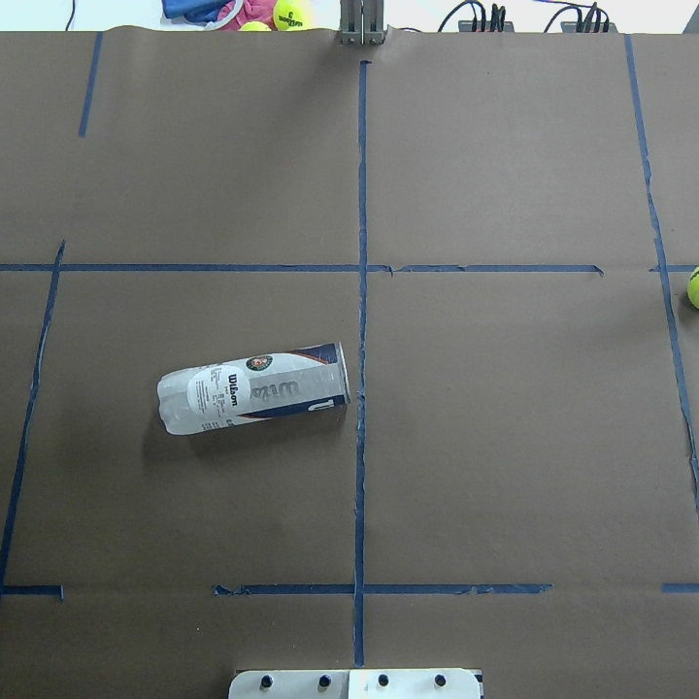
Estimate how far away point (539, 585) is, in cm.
75.8
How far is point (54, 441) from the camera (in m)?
0.81
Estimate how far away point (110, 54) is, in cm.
101.4
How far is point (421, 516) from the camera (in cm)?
78.5
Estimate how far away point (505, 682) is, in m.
0.72
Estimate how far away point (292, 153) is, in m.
0.95
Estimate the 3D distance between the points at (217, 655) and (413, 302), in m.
0.47
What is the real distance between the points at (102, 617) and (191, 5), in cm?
98.3
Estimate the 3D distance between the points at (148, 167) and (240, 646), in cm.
63.5
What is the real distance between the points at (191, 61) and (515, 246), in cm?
56.0
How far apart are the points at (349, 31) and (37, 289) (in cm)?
57.9
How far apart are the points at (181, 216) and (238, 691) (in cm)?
59.3
